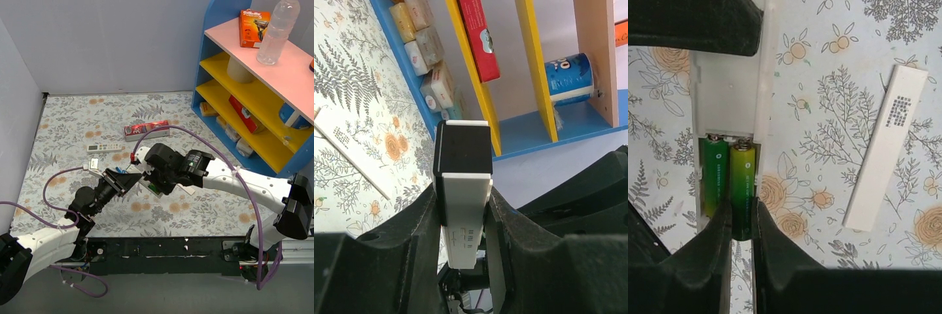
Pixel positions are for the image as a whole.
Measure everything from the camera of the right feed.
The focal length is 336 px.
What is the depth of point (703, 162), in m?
0.14
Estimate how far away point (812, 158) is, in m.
0.30
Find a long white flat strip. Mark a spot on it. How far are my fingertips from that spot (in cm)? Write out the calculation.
Where the fingertips would meet: at (743, 208), depth ~ 14.9 cm
Long white flat strip: at (887, 149), depth ~ 29.1 cm
Ahead = object depth - fingertip depth = 29.1 - 14.9 = 14.2 cm
Right of the fingertips ~ 12.4 cm
Down from the fingertips ~ -3.3 cm
Straight-line distance = sqrt(ahead**2 + right**2 + down**2) = sqrt(14.2**2 + 12.4**2 + (-3.3)**2) = 19.1 cm
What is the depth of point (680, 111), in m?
0.28
